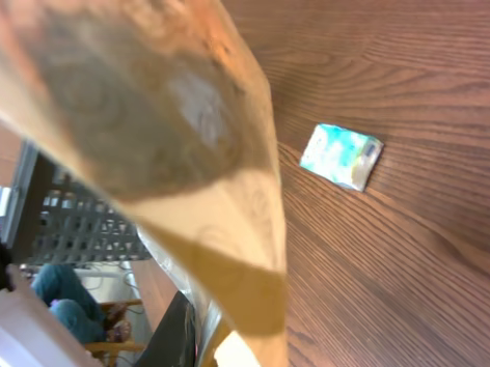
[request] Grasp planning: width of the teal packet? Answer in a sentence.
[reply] My estimate is 2.0 inches.
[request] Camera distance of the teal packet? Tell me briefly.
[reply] Close to 13.3 inches.
